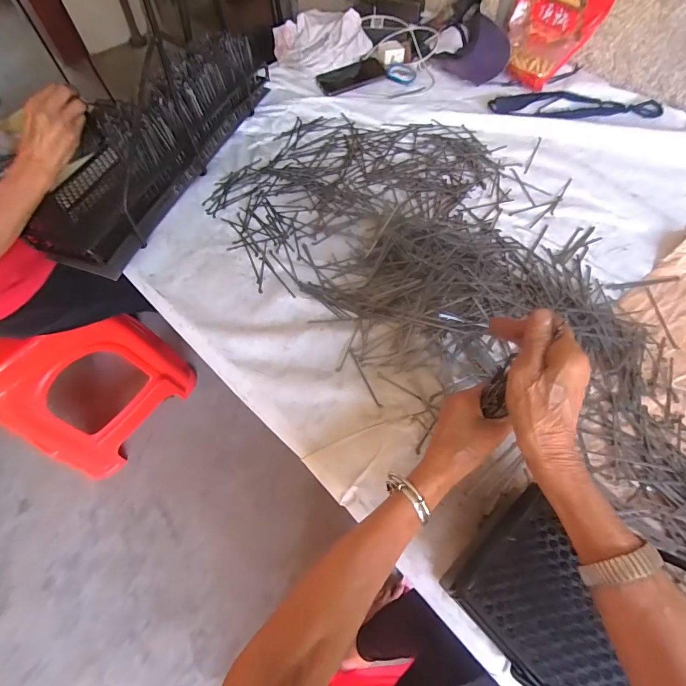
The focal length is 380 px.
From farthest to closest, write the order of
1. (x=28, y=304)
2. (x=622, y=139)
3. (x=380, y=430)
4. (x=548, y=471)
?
1. (x=622, y=139)
2. (x=28, y=304)
3. (x=380, y=430)
4. (x=548, y=471)

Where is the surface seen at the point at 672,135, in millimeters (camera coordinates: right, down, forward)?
(670, -422, 777)

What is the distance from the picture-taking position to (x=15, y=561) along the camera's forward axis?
99.7 cm

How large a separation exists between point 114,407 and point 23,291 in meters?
0.72

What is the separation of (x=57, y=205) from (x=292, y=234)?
0.38 metres

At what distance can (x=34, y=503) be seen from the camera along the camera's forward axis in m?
1.06

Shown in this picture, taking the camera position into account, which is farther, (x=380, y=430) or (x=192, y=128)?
(x=192, y=128)

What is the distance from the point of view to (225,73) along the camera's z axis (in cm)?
78.1

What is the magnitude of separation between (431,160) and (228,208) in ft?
1.37

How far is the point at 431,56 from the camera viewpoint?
945 millimetres

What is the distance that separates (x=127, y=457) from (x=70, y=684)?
1.619ft

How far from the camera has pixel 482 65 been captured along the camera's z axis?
3.051 ft

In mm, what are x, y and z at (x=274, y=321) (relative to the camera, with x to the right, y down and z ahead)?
(-107, -33, 600)

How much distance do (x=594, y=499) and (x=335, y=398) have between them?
1.038 feet

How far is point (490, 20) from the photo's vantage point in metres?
0.96

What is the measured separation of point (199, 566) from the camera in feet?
3.20

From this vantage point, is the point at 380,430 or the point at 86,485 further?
the point at 86,485

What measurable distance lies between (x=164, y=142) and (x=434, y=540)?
753 millimetres

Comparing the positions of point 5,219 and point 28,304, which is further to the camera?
point 28,304

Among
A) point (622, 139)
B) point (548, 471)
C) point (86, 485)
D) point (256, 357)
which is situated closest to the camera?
point (548, 471)

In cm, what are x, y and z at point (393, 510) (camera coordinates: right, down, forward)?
(5.0, 16.5, 37.6)

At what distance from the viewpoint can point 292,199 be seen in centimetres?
73.8

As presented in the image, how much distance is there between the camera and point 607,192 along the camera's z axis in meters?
0.71
